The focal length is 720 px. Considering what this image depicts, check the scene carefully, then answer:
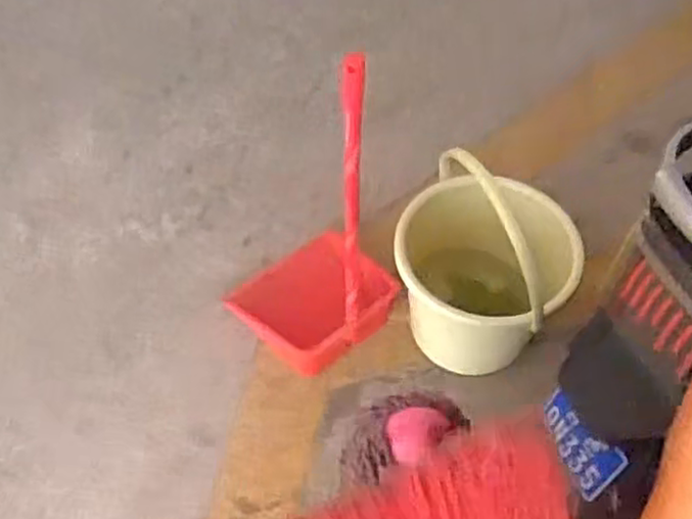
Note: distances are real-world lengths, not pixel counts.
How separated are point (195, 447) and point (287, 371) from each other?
0.222 metres

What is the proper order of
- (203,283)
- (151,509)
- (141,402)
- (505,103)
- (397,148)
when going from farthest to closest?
(505,103), (397,148), (203,283), (141,402), (151,509)

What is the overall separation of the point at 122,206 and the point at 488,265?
30.44 inches

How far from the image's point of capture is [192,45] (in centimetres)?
194.7

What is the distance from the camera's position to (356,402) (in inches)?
52.88

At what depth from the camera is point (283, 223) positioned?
156.9 centimetres

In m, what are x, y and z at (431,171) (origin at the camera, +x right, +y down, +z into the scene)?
(0.204, -0.210, 1.712)

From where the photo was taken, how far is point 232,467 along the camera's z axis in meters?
1.228

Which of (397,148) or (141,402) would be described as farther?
(397,148)

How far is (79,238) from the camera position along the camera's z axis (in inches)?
58.70

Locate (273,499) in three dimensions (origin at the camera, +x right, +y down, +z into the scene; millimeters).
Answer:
(-122, 403, 1212)

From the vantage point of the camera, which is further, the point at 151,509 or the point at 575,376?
the point at 151,509

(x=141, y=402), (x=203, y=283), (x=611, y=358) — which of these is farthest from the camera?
(x=203, y=283)

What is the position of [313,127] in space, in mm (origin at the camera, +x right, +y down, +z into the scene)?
(-80, -324, 1762)

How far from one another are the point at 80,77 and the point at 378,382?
129.3cm

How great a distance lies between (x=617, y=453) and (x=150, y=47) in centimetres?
159.9

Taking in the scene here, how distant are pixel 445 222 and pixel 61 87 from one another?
130.8cm

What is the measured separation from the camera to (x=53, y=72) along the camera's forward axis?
2.030m

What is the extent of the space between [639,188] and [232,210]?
1009 millimetres

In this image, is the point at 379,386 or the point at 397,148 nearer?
the point at 379,386

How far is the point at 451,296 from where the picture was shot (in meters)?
1.375

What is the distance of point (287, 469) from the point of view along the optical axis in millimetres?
1241

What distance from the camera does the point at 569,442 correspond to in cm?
92.4
